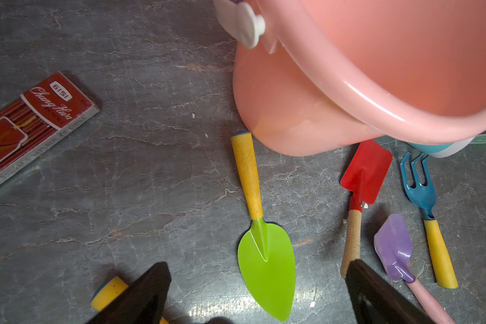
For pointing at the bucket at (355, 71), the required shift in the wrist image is up.
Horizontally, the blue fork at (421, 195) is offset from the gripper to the right.
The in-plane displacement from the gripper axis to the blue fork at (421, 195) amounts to 29.2 centimetres to the right and 10.8 centimetres down.
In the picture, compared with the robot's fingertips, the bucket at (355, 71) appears higher.
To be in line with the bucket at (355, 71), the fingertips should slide 4.2 centimetres to the right.
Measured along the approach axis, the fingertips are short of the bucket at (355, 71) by 2.6 centimetres.
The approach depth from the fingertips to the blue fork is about 21.1 centimetres.
